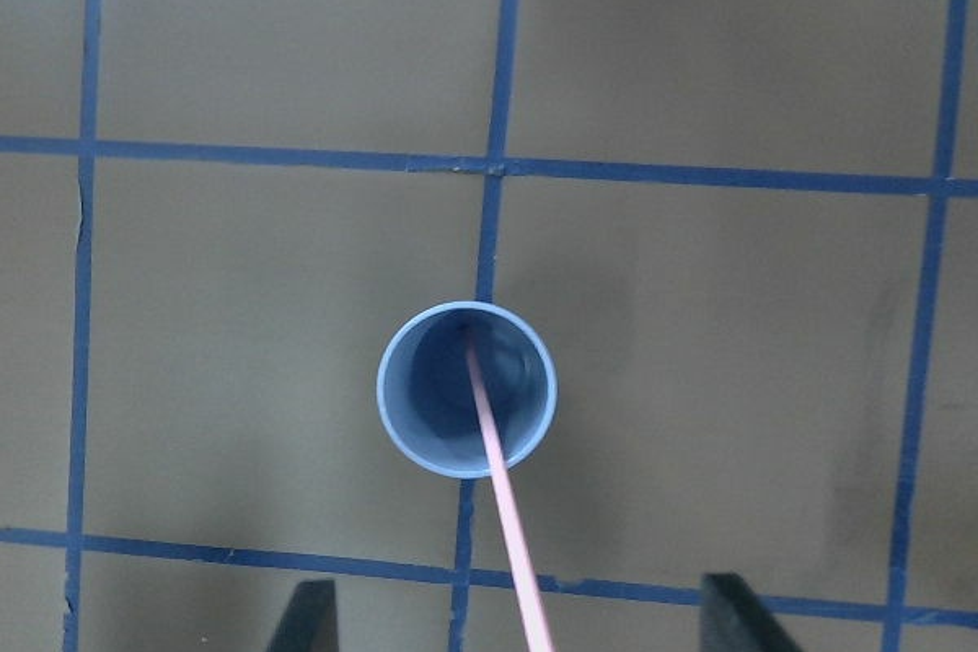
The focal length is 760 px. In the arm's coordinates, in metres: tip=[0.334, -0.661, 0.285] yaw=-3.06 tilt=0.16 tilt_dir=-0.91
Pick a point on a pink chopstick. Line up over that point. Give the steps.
Pink chopstick: pixel (533, 618)
Where the gripper would land: (524, 441)
Error right in the picture ~ 0.004 m
Error up in the picture ~ -0.036 m
Picture right, in the arm's axes = (cos(yaw), sin(yaw)) = (cos(-3.06), sin(-3.06)) = (-0.997, -0.082)
Picture up, in the arm's axes = (-sin(yaw), cos(yaw)) = (0.082, -0.997)
Move = error right * picture right + error up * picture up = 0.004 * (-0.997, -0.082) + (-0.036) * (0.082, -0.997) = (-0.007, 0.036) m
New position = tip + move = (0.334, -0.661) + (-0.007, 0.036) = (0.327, -0.625) m
Distance to move = sqrt((-0.007)**2 + 0.036**2) = 0.037 m
Lined up to begin with (within 0.02 m)? 0.037 >= 0.02, so no
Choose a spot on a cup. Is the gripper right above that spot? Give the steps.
Cup: pixel (426, 401)
Where the gripper would land: (524, 441)
Error right in the picture ~ -0.053 m
Error up in the picture ~ 0.025 m
Picture right, in the arm's axes = (cos(yaw), sin(yaw)) = (cos(-3.06), sin(-3.06)) = (-0.997, -0.082)
Picture up, in the arm's axes = (-sin(yaw), cos(yaw)) = (0.082, -0.997)
Move = error right * picture right + error up * picture up = -0.053 * (-0.997, -0.082) + 0.025 * (0.082, -0.997) = (0.055, -0.021) m
New position = tip + move = (0.334, -0.661) + (0.055, -0.021) = (0.389, -0.682) m
Distance to move = sqrt(0.055**2 + (-0.021)**2) = 0.059 m
Lined up (within 0.02 m)? 0.059 >= 0.02, so no
